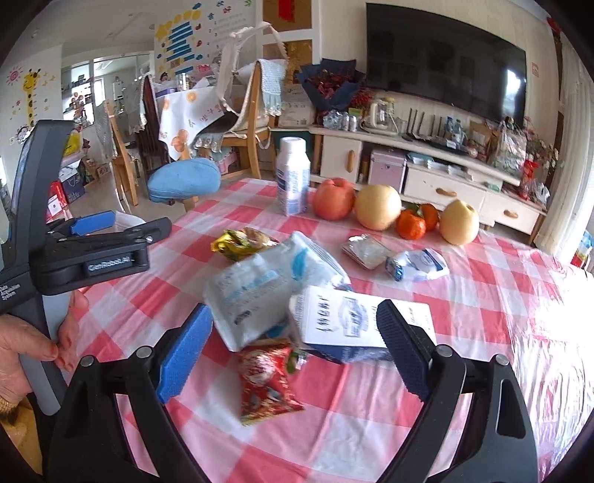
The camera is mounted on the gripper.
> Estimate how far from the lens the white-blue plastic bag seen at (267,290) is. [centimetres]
21 cm
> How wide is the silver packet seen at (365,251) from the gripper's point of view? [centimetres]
6 cm
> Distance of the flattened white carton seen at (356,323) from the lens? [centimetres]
17 cm
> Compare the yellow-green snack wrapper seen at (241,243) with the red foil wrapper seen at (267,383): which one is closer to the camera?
the red foil wrapper
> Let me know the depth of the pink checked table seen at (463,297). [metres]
0.24 m
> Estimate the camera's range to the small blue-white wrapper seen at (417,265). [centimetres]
26 cm
